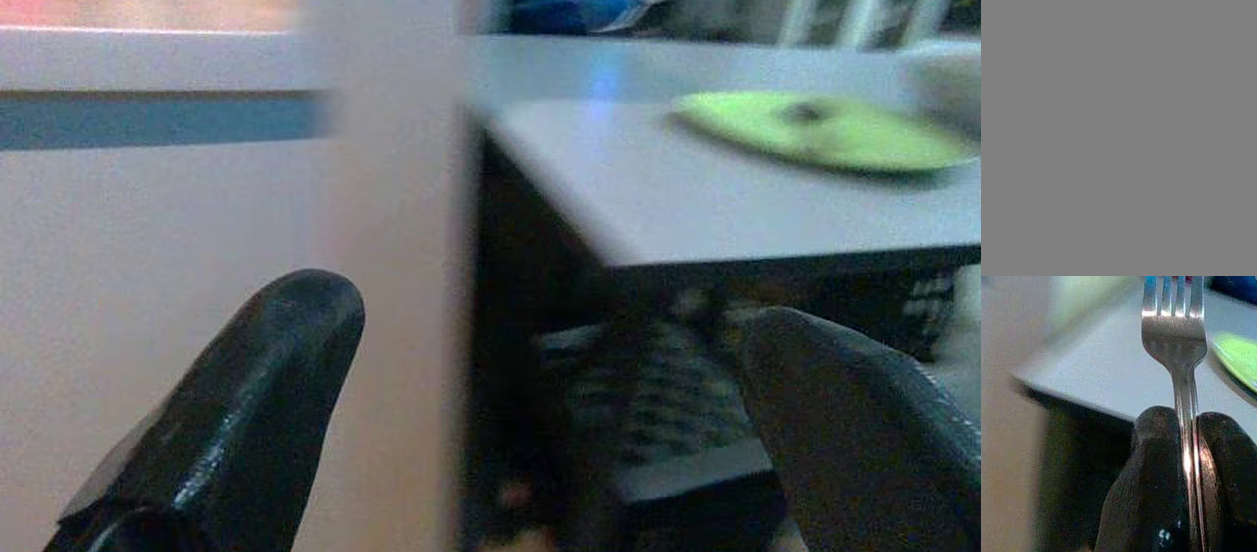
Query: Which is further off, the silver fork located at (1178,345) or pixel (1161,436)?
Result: The silver fork located at (1178,345), it's more distant.
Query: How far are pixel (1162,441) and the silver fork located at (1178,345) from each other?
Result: Roughly 54 millimetres in a straight line.
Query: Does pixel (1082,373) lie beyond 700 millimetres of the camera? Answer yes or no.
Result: no
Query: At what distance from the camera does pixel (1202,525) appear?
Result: 69 millimetres or so.
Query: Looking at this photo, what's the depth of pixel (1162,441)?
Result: 76 millimetres or so.
